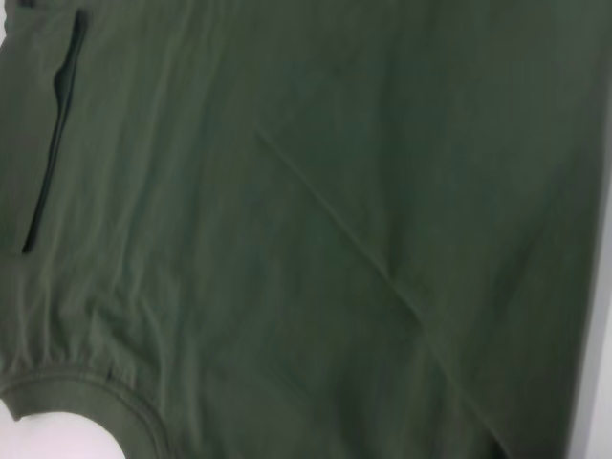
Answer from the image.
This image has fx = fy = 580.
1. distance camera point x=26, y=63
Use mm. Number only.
466
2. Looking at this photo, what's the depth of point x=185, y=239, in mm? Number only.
316
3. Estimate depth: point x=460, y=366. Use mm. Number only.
214
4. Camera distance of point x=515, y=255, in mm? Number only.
211
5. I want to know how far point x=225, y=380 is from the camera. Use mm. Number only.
278
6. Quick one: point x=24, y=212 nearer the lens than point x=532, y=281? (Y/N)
N.
